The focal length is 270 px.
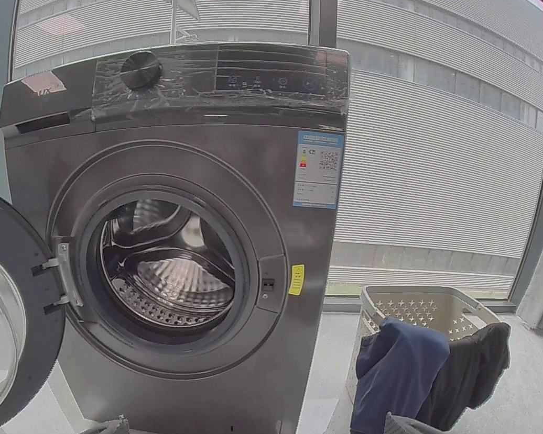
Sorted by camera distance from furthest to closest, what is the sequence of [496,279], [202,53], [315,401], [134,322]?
1. [496,279]
2. [315,401]
3. [134,322]
4. [202,53]

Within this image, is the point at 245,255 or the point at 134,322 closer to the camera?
the point at 245,255

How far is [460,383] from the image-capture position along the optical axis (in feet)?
1.709

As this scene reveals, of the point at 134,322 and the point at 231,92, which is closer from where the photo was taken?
the point at 231,92

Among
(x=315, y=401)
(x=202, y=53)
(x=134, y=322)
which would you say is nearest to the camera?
(x=202, y=53)

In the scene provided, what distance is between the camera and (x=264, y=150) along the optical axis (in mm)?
396

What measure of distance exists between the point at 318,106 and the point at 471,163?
128.9cm

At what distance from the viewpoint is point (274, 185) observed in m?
0.407

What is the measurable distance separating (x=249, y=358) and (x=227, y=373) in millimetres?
60

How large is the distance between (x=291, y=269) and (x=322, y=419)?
20.81 inches

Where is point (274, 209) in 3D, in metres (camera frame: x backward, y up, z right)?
(-0.415, 0.012, 0.004)

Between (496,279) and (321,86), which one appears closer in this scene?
(321,86)

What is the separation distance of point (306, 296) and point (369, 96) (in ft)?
3.452

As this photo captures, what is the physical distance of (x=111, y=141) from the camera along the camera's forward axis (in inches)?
14.97

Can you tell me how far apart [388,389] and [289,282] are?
1.112 ft

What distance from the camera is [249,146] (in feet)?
1.291

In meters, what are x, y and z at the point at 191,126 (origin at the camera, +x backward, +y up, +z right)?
(-0.382, 0.132, -0.111)

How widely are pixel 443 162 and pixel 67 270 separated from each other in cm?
150.2

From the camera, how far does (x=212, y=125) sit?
0.384 meters

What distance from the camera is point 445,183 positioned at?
1.255 metres

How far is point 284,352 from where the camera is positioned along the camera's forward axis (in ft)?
1.535

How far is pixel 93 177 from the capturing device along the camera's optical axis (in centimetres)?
39.3

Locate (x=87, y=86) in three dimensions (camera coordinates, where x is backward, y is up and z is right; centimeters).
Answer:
(-35.7, 21.4, -26.8)
